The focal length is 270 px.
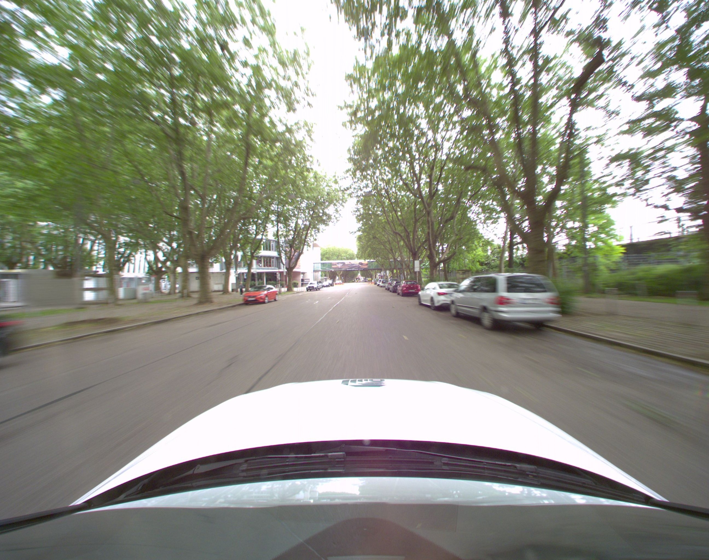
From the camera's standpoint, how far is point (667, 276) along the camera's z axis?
520 inches

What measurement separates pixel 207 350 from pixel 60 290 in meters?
25.4

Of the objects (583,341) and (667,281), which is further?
(667,281)

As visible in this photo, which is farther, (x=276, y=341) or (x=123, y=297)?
(x=123, y=297)

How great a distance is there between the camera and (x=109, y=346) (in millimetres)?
7079

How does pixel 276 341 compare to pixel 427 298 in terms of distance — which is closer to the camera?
pixel 276 341

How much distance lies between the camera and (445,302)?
12.7 metres

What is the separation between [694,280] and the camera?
13255 millimetres

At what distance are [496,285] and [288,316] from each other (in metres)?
8.24

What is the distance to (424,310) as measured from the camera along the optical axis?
1328 centimetres

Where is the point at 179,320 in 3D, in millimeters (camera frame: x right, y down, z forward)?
(-8326, 1936, 12304)

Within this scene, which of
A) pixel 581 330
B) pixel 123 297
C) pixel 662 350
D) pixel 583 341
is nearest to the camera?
pixel 662 350

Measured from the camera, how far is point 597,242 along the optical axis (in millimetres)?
26748

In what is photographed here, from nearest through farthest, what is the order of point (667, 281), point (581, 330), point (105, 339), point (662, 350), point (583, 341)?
point (662, 350)
point (583, 341)
point (581, 330)
point (105, 339)
point (667, 281)

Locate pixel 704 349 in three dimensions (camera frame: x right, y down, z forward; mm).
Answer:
(6643, 1347, 5113)

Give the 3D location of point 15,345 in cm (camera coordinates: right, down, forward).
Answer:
(-709, 136, 547)

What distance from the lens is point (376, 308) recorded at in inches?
554

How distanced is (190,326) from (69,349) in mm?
3383

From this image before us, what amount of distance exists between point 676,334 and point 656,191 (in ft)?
57.4

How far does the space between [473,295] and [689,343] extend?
4.70m

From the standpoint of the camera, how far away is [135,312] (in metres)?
15.0

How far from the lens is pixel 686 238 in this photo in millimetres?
14317

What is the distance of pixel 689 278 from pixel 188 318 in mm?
23934
